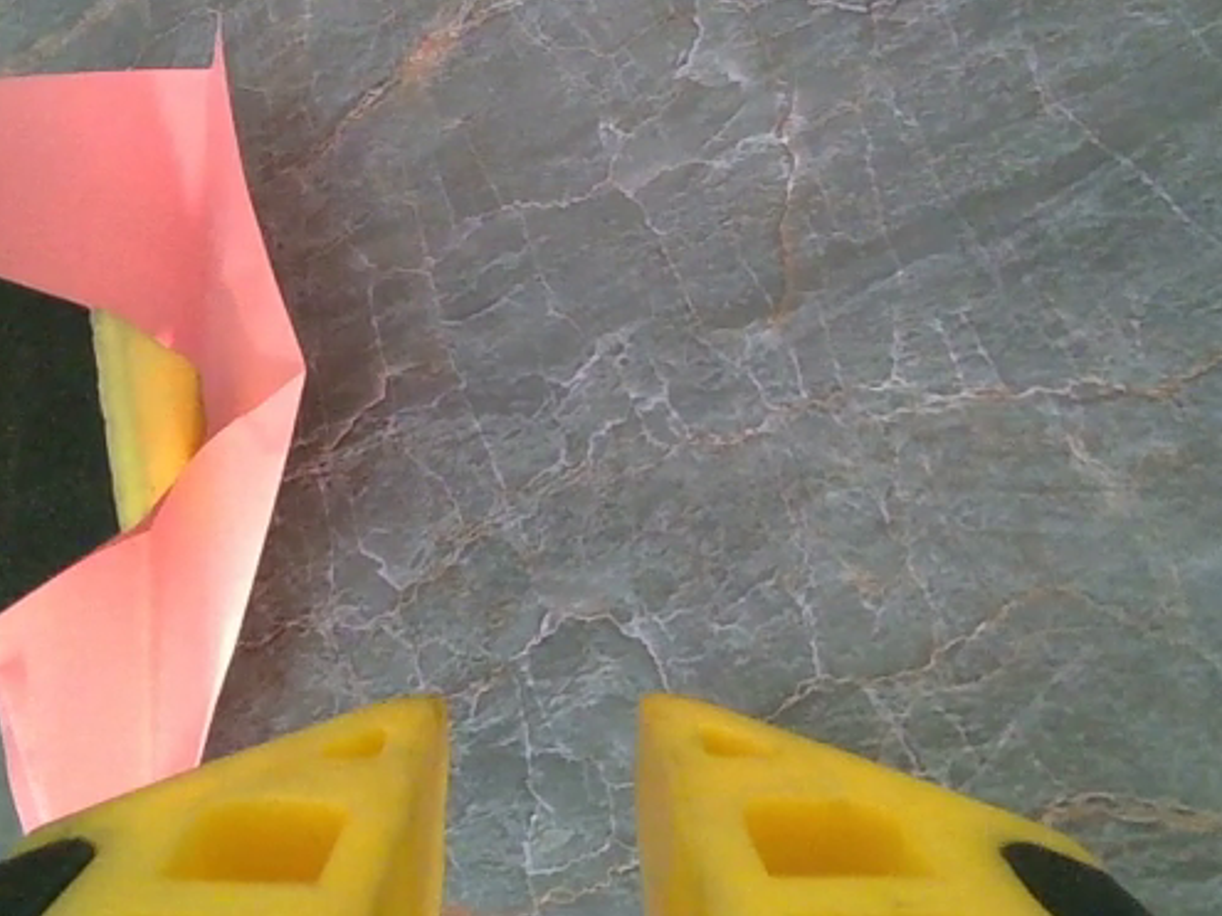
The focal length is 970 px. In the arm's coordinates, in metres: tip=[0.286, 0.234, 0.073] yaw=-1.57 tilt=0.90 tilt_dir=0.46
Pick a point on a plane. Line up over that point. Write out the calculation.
Plane: at (146, 586)
Where the gripper would land: (737, 729)
Error right in the image ≈ -0.120 m
Error up in the image ≈ 0.026 m
Image right, in the arm's axes = (cos(yaw), sin(yaw)) = (cos(-1.57), sin(-1.57)) = (0.001, -1.000)
Image up, in the arm's axes = (-sin(yaw), cos(yaw)) = (1.000, 0.001)
Move = error right × image right + error up × image up = -0.120 × (0.001, -1.000) + 0.026 × (1.000, 0.001) = (0.026, 0.120) m
New position = tip + move = (0.286, 0.234) + (0.026, 0.120) = (0.312, 0.354) m
Length of the move = √(0.026² + 0.120²) = 0.123 m
Lined up before moving (within 0.02 m)? 0.123 ≥ 0.02, so no
